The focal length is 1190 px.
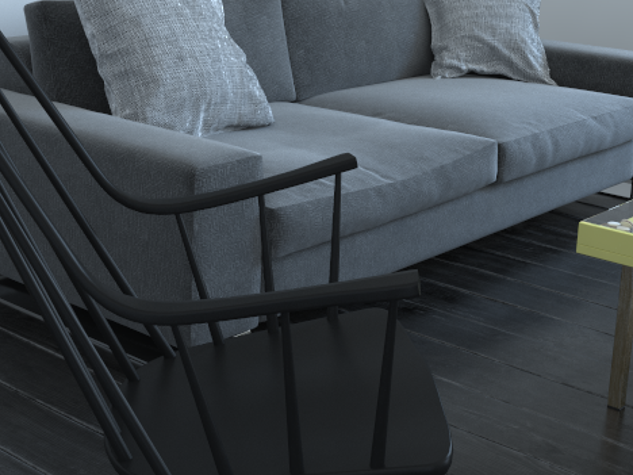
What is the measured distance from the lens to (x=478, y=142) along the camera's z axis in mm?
3255

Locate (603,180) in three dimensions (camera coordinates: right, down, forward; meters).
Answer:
(0.94, -0.19, 3.93)

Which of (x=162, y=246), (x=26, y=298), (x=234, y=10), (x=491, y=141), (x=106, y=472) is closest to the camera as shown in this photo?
(x=106, y=472)

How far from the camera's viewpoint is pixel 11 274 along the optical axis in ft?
9.44

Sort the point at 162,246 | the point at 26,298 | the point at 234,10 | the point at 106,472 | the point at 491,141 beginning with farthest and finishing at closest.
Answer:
the point at 234,10, the point at 491,141, the point at 26,298, the point at 162,246, the point at 106,472

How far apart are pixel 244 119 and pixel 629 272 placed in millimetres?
1131

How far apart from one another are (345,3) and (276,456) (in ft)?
8.50

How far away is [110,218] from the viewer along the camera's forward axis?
2.60m

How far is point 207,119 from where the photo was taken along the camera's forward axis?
120 inches

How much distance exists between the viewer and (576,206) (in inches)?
160

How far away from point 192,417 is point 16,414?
2.79 ft

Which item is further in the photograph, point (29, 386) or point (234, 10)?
point (234, 10)

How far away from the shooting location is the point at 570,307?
313 cm

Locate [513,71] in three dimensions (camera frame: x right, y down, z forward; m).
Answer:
(0.69, -0.59, 4.19)

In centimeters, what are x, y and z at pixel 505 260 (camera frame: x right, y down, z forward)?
(54, 6, 347)

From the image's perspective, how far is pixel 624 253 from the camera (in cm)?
241

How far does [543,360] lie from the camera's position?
2789mm

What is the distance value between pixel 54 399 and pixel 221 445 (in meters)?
1.07

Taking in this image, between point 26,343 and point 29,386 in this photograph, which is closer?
point 29,386

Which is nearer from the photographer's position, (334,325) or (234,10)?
(334,325)

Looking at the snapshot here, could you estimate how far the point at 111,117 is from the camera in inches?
110

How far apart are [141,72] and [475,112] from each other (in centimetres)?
110

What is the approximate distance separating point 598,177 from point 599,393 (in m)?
1.40
